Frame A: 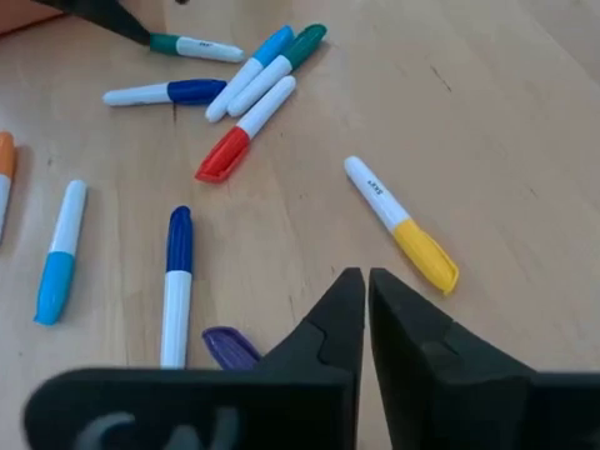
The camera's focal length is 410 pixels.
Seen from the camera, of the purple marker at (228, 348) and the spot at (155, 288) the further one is the spot at (155, 288).
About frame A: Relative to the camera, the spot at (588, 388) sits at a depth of 33 millimetres.
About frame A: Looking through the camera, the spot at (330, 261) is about 200 millimetres away.
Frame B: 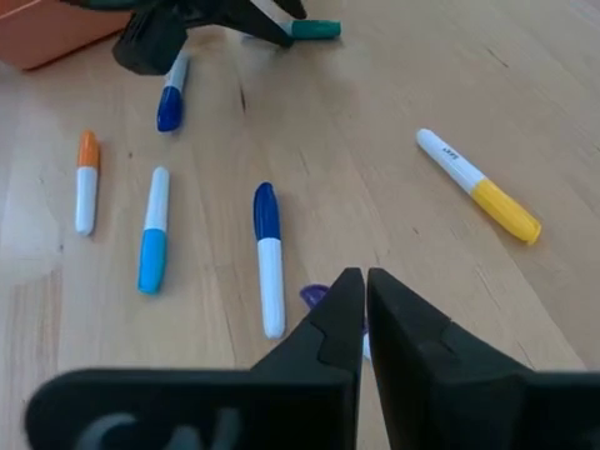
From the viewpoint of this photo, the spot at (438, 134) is 235 millimetres away.
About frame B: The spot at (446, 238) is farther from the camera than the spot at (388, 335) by 117 millimetres.
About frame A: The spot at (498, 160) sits 207 millimetres from the camera.
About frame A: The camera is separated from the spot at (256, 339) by 189 millimetres.
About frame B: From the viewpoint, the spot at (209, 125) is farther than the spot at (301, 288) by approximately 83 millimetres.
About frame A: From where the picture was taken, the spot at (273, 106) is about 250 millimetres away.
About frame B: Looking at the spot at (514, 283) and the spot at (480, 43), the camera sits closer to the spot at (514, 283).
